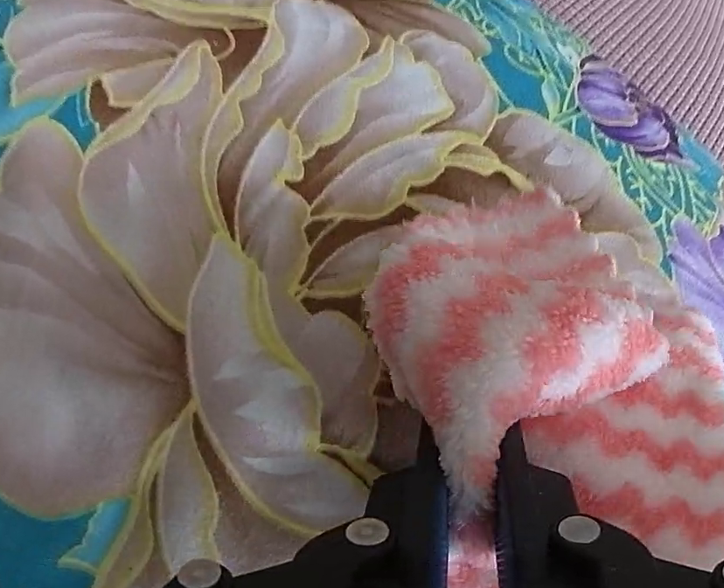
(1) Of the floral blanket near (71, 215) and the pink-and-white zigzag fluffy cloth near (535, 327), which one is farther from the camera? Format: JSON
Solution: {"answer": "floral blanket"}
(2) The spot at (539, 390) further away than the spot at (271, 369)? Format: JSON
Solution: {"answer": false}
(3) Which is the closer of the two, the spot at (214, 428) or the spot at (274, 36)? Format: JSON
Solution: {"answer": "spot at (214, 428)"}
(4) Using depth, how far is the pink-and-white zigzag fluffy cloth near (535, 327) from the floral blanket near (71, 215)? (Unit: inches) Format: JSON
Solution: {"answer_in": 5.2}
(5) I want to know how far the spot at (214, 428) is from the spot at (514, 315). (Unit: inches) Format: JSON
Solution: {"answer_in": 3.2}
